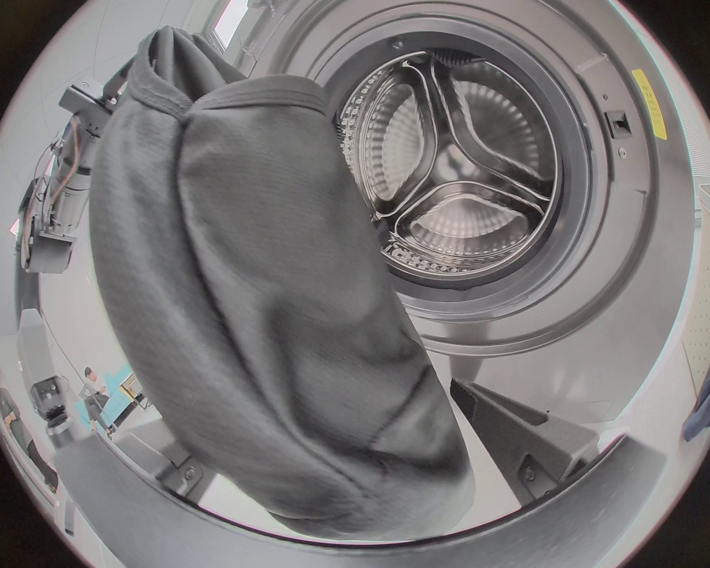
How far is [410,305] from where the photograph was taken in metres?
0.26

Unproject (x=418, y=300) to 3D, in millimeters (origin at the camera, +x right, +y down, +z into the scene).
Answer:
(84, 23, 249)

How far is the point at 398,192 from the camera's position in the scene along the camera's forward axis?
1.503 feet

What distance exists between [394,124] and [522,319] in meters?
0.48

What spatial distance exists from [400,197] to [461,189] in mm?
155

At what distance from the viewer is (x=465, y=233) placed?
0.43 m

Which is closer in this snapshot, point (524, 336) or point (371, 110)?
point (524, 336)

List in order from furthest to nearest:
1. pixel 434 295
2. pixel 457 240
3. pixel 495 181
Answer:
1. pixel 457 240
2. pixel 495 181
3. pixel 434 295

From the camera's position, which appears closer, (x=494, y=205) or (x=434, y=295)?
(x=434, y=295)

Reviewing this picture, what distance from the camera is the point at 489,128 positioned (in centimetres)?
26.6

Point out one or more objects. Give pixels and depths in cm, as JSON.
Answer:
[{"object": "drum", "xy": [457, 169], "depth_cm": 34.1}]

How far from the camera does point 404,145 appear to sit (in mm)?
389

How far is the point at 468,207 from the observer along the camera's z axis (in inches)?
15.27

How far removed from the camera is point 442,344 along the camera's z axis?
0.26 meters

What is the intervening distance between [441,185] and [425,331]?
0.32m

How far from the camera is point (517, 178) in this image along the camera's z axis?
0.940 feet

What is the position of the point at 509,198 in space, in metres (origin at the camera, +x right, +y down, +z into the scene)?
(0.327, -0.181, 0.318)

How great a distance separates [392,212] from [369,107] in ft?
0.89
